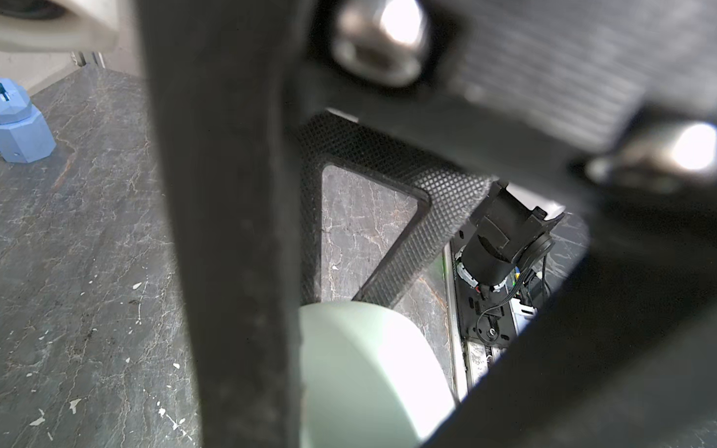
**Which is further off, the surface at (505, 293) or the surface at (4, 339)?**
That would be the surface at (505, 293).

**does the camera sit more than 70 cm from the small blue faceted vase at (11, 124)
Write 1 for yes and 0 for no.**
0

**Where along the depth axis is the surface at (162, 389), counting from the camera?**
It's about 31.1 cm away.

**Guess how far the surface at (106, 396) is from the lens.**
It's 29.8 cm away.

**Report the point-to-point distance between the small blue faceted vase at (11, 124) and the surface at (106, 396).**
About 35.4 cm.

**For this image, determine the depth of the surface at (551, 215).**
The camera is 34.4 cm from the surface at (551, 215).

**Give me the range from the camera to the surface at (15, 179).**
The surface at (15, 179) sits about 41.1 cm away.

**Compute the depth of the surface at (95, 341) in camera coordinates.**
Roughly 32.1 cm from the viewpoint.

